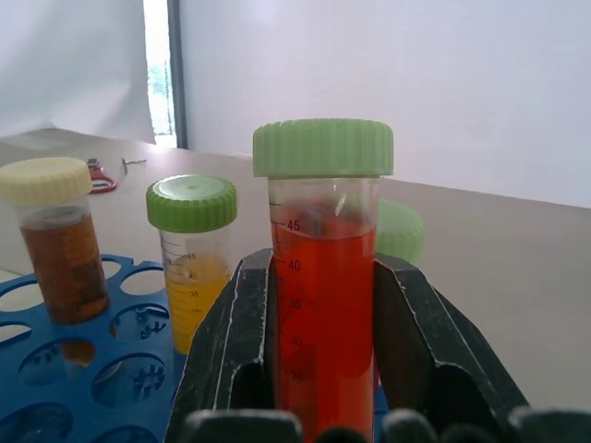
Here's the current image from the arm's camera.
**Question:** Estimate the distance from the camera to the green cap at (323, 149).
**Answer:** 0.074 m

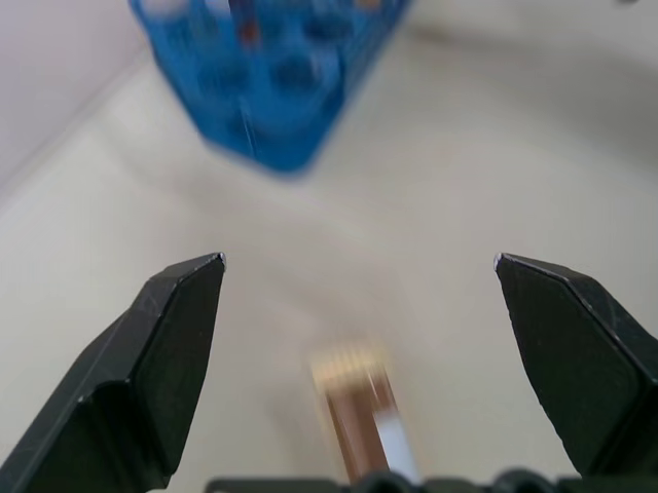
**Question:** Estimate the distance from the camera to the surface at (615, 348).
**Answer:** 0.064 m

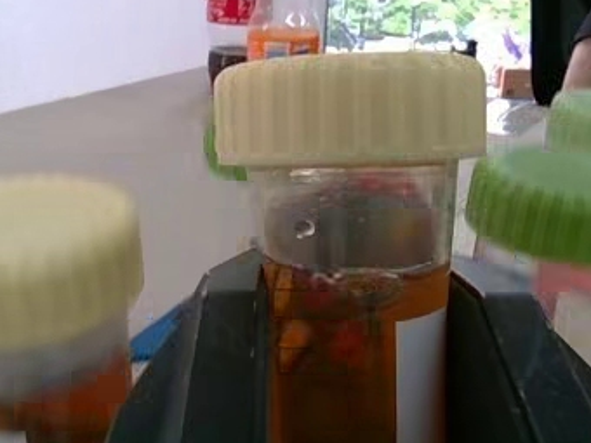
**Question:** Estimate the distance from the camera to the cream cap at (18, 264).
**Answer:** 0.091 m

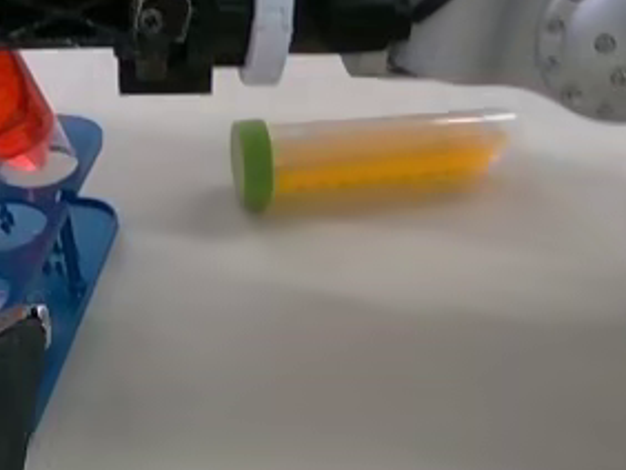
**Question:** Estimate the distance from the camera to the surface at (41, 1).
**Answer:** 0.240 m

